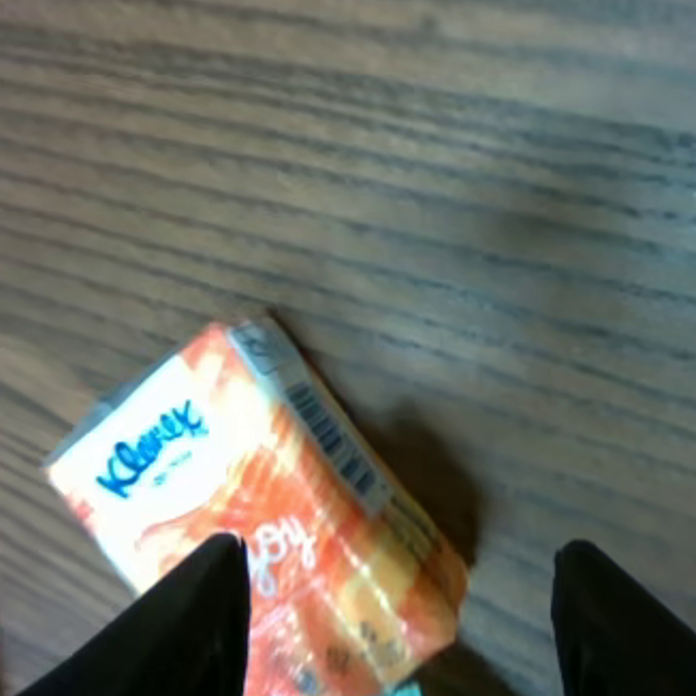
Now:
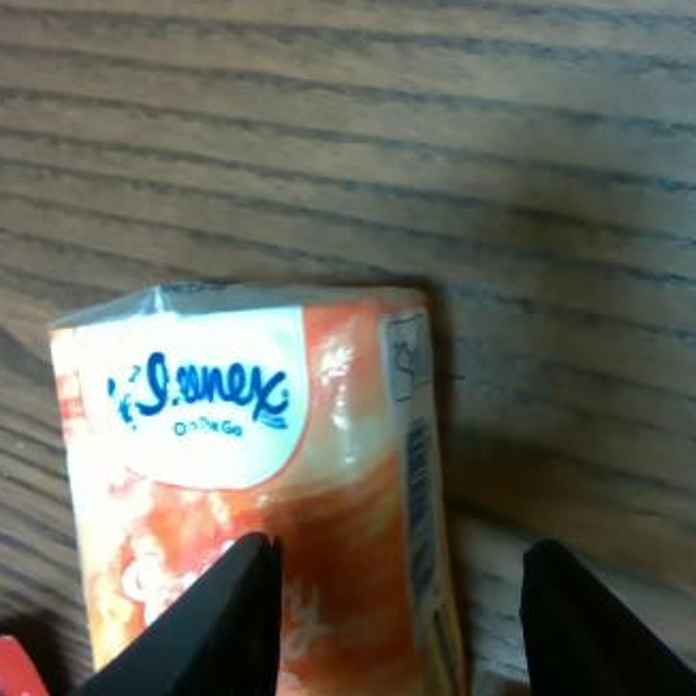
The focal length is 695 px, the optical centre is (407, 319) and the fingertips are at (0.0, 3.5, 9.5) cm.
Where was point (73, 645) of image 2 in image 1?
out of view
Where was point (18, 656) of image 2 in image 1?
out of view
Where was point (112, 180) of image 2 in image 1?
[31, 238]
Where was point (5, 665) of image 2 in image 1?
out of view
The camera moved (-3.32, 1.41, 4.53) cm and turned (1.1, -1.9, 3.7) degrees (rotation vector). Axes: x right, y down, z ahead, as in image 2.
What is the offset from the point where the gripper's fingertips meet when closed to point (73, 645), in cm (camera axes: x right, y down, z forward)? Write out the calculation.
Match in image 1: out of view, so can't triangulate
Estimated depth: about 13.3 cm
Right of the camera = (x - centre x) * depth / focal length = (73 - 407) * 13.3 / 695 = -6.4 cm
Down from the camera = (y - centre y) * depth / focal length = (645 - 319) * 13.3 / 695 = 6.2 cm
Offset = (right, down, depth) - fingertips = (-6.4, 6.2, 13.3) - (0.0, 3.5, 9.5) = (-6.4, 2.7, 3.8) cm
Between the fingers? no
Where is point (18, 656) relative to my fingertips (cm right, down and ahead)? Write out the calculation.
Match in image 1: out of view, so can't triangulate
Estimated depth: about 12.8 cm
Right of the camera: about -7.3 cm
Down from the camera: about 6.3 cm
Offset = (right, down, depth) - fingertips = (-7.3, 6.3, 12.8) - (0.0, 3.5, 9.5) = (-7.3, 2.8, 3.3) cm
Between the fingers? no
